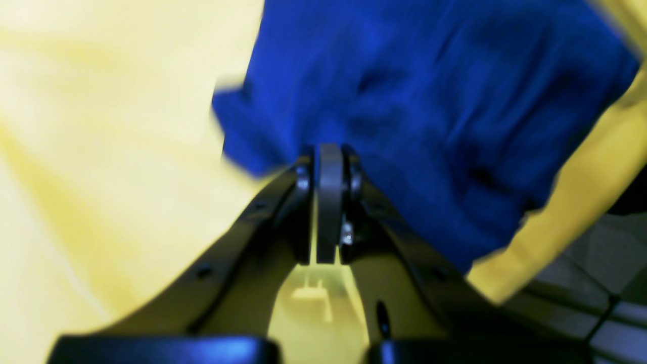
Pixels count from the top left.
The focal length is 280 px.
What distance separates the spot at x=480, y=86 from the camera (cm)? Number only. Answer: 20.1
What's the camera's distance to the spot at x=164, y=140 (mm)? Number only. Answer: 201
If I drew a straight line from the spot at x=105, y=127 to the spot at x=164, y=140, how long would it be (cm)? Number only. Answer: 4.4
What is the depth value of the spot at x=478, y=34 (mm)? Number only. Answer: 202
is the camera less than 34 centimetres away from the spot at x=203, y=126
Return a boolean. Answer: true
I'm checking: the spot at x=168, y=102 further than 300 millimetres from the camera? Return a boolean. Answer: false
